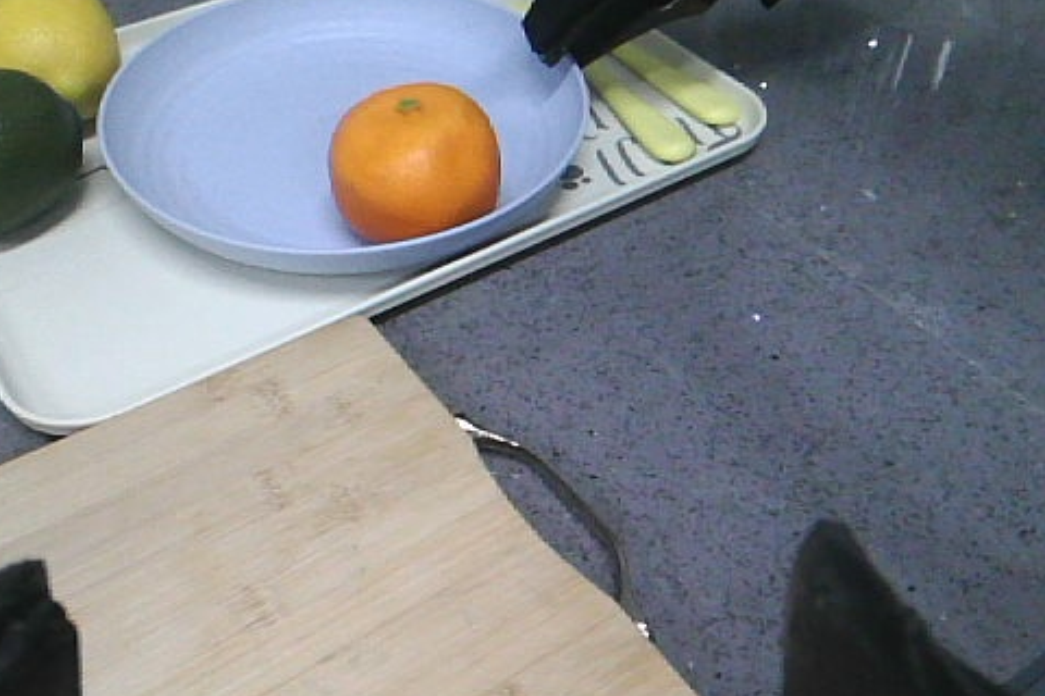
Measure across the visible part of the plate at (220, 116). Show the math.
Actual size ≈ 21.9 cm
Edges: (99, 127), (584, 127)
Size in pixels = 584 − 99 = 485 px
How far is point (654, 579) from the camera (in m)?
0.360
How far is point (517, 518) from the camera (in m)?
0.358
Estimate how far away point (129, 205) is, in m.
0.495
